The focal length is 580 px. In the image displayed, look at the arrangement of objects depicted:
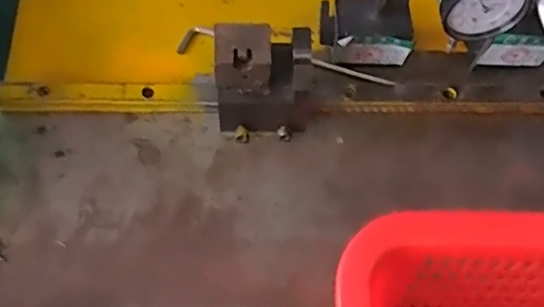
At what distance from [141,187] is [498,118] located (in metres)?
0.215

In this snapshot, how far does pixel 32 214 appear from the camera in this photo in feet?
1.053

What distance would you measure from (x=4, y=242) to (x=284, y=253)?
15.1 centimetres

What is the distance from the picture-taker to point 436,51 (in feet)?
1.236

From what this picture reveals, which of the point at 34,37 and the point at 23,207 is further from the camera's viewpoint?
the point at 34,37

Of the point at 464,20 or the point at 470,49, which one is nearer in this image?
the point at 464,20

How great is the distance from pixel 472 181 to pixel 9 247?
263 millimetres

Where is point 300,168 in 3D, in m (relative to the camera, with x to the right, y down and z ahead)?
(0.017, 0.009, 0.342)

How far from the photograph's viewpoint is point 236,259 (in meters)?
0.322

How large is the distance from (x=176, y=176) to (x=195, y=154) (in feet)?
0.057

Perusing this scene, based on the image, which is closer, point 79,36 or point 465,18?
point 465,18

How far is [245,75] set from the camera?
30.9cm

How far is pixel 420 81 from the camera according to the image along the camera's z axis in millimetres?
363

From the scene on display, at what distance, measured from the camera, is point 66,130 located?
34.1 centimetres

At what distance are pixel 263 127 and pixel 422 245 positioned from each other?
0.125 meters

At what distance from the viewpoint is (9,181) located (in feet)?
1.077

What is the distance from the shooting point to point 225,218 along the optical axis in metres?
0.330

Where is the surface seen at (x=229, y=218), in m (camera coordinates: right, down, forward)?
(-0.024, 0.037, 0.330)

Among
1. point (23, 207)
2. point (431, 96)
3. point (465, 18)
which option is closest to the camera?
point (465, 18)

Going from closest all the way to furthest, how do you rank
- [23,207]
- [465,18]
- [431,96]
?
[465,18]
[23,207]
[431,96]

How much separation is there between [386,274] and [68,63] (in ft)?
0.747

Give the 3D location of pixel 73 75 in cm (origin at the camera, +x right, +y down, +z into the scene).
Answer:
(-12.0, -4.7, 35.4)

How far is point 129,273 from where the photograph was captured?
1.035ft
